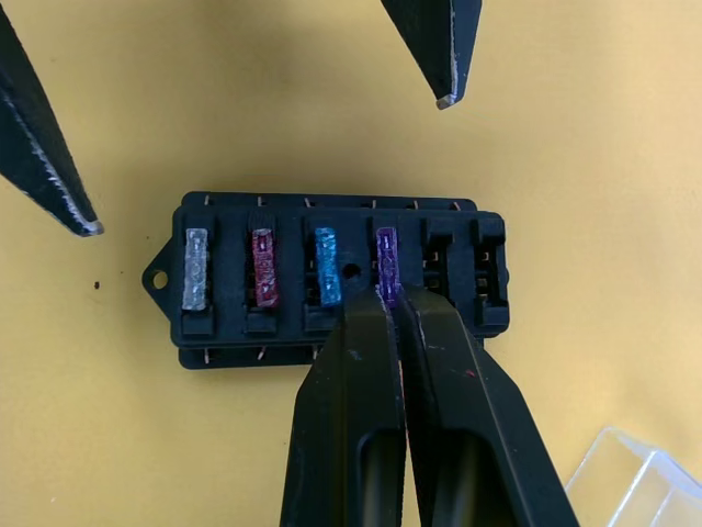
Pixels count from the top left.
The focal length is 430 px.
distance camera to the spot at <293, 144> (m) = 0.138
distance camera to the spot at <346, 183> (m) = 0.141
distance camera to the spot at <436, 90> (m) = 0.091
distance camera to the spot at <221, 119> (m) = 0.134
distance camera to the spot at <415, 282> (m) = 0.118
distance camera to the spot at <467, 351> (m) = 0.069
